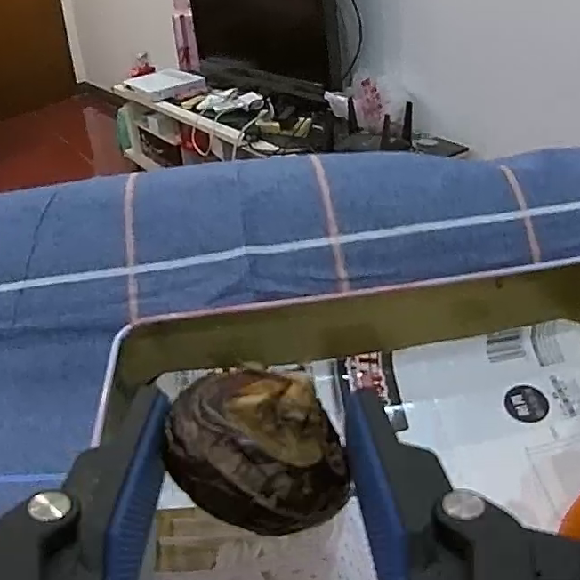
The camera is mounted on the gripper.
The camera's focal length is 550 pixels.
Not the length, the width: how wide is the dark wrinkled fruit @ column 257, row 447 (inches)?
1.3 in
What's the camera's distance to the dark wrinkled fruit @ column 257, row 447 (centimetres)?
9.9 cm
